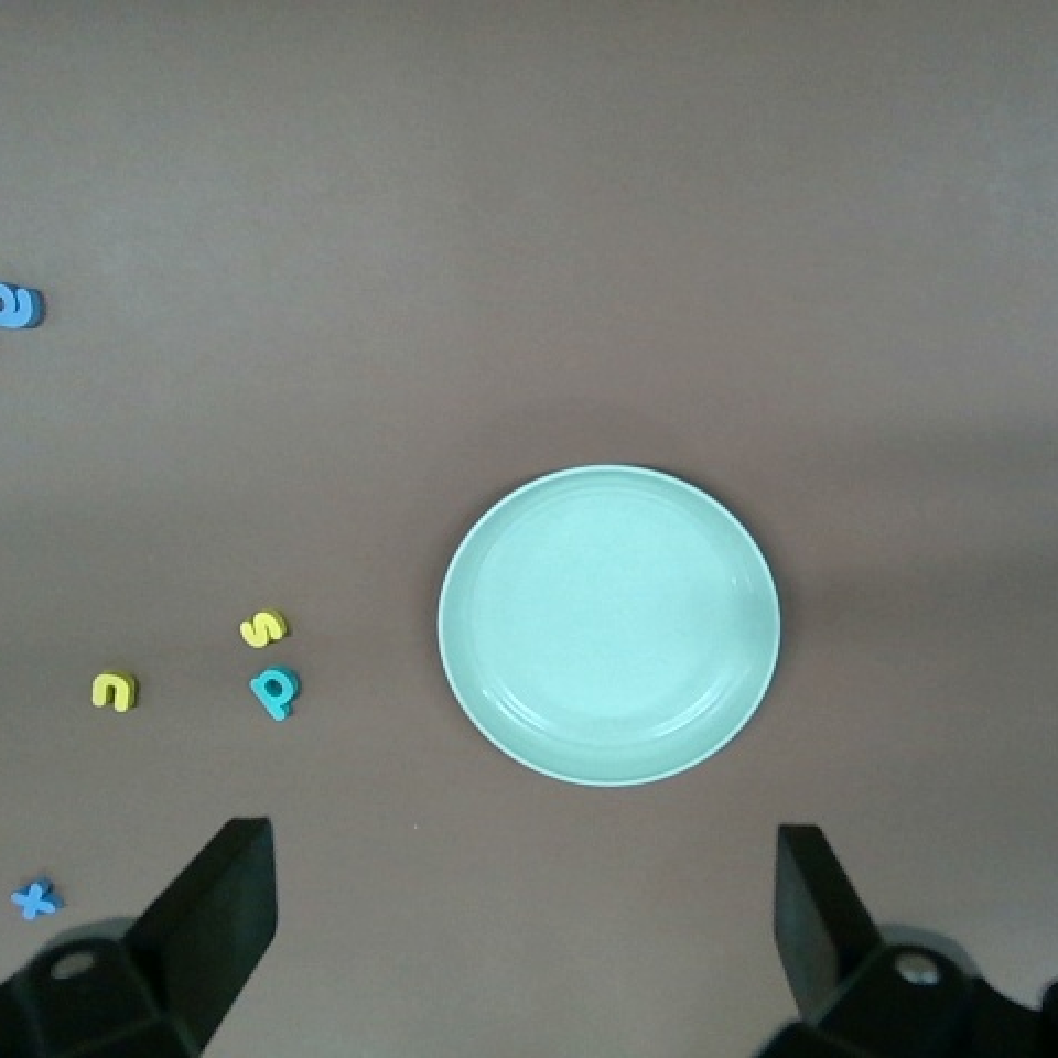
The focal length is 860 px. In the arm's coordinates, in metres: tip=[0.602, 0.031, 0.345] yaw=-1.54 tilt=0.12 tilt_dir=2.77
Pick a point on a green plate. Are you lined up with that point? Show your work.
Green plate: at (611, 607)
Going straight down, the gripper lands at: (591, 504)
Gap right in the picture ≈ 0.012 m
Gap up in the picture ≈ -0.063 m
Picture right, in the arm's axes = (cos(yaw), sin(yaw)) = (cos(-1.54), sin(-1.54)) = (0.031, -1.000)
Picture up, in the arm's axes = (-sin(yaw), cos(yaw)) = (1.000, 0.031)
Move = gap right × picture right + gap up × picture up = 0.012 × (0.031, -1.000) + (-0.063) × (1.000, 0.031) = (-0.063, -0.014) m
Target = tip + move = (0.602, 0.031) + (-0.063, -0.014) = (0.539, 0.017) m
Length of the move = √((-0.063)² + (-0.014)²) = 0.065 m
Lined up (within 0.02 m)? 0.065 ≥ 0.02, so no
